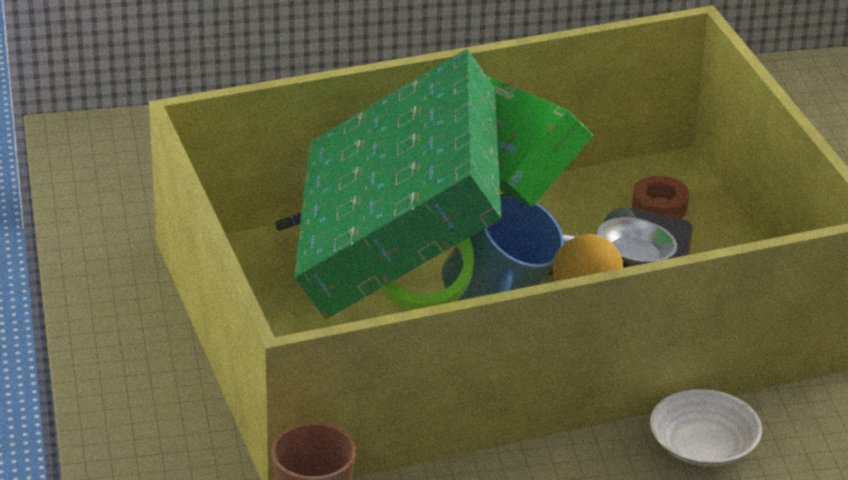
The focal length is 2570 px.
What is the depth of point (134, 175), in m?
2.69
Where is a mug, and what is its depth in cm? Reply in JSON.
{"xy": [508, 251], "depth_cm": 249.2}
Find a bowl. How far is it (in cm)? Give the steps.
Position in the image: (706, 427)
Edge pixels: (650, 421), (761, 434)
Size in the image = sqrt((761 - 650)^2 + (434 - 421)^2) = 112 px
Actual size: about 10.2 cm
Distance = focal length * actual size / size in the image = 2570 * 10.2 / 112 = 234.1 cm
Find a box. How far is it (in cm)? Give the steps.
Position in the image: (399, 184)
Edge pixels: (298, 244), (496, 126)
Size in the image = sqrt((496 - 298)^2 + (244 - 126)^2) = 230 px
Actual size: about 22.3 cm
Distance = focal length * actual size / size in the image = 2570 * 22.3 / 230 = 249.2 cm
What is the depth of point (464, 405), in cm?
231.1
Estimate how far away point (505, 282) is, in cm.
237.9
